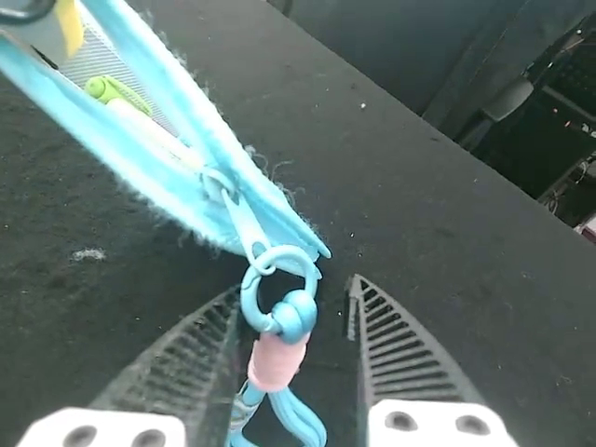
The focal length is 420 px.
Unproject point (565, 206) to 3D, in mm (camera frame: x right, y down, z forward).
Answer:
(1129, -51, 1753)

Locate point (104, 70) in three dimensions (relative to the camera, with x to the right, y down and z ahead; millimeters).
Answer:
(-87, -69, 196)

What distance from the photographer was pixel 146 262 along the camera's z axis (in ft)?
0.876

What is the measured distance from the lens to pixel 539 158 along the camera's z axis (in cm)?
158.9

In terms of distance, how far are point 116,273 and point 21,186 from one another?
0.090 metres

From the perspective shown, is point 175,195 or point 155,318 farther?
point 155,318

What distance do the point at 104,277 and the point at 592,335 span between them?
1.180ft

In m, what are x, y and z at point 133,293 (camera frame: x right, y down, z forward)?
(-0.095, 0.045, 0.252)

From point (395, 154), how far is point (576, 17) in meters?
0.515

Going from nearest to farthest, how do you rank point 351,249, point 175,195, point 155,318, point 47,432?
point 47,432 → point 175,195 → point 155,318 → point 351,249

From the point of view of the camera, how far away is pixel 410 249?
33.4 cm

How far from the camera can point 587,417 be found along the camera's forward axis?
0.923 ft

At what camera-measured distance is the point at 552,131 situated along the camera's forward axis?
152.0 centimetres

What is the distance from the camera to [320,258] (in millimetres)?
303

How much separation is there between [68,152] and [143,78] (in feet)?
0.711

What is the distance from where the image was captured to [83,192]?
286 millimetres

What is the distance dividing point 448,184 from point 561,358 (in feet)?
0.555

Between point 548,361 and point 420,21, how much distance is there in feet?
1.933

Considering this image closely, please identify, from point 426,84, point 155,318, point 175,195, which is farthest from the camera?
point 426,84

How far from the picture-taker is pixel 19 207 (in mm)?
267

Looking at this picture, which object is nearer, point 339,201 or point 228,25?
point 339,201

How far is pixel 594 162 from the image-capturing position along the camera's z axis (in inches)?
67.14

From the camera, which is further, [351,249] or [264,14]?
[264,14]
